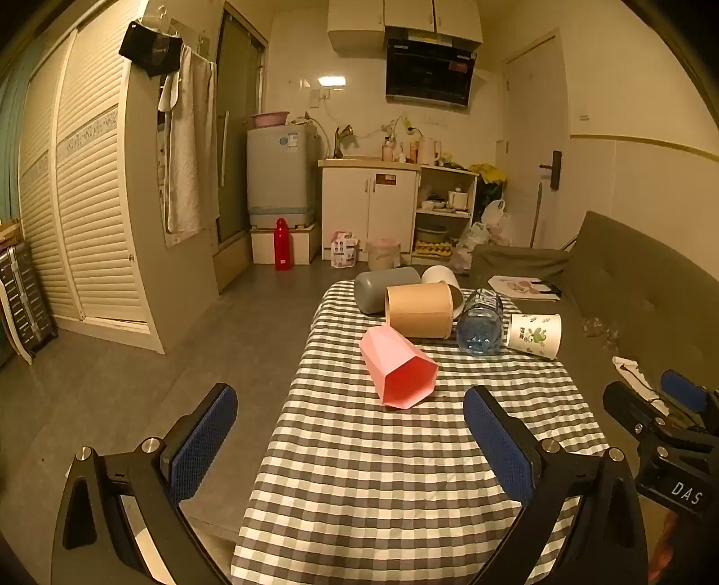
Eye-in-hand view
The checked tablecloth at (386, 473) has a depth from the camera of 0.214 m.
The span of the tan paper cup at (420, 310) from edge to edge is 0.091 m.
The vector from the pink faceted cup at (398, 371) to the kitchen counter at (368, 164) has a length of 1.926 m.
